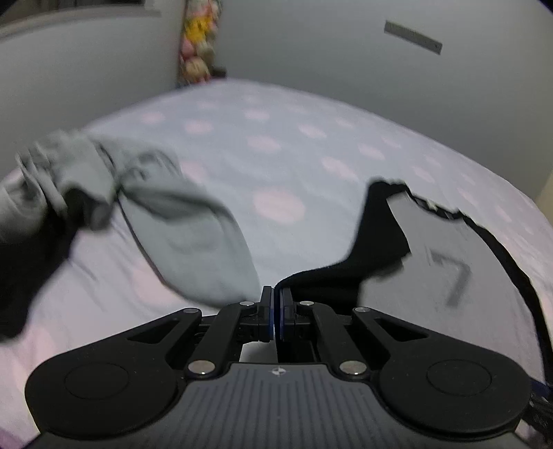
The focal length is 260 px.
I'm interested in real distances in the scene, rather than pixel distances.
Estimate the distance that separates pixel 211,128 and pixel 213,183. 215 mm
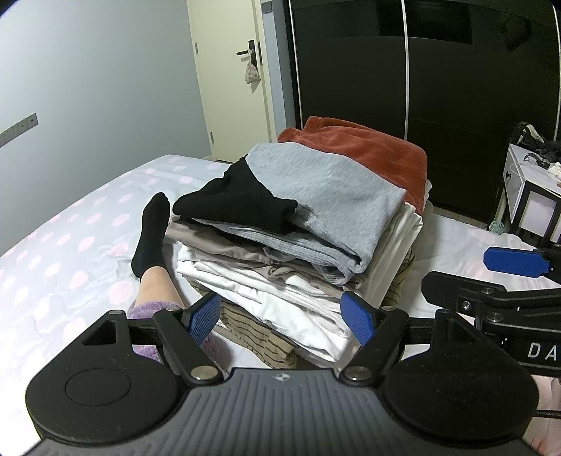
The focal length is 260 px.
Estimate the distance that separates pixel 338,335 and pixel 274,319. 65 mm
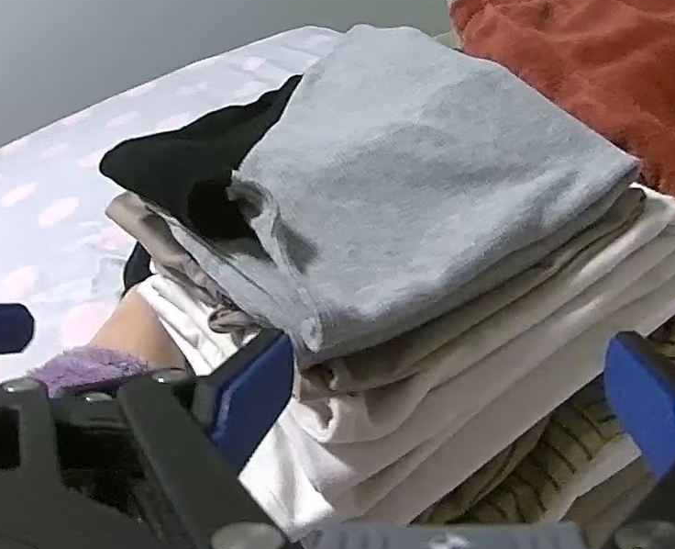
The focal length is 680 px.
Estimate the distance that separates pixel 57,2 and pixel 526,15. 1968 mm
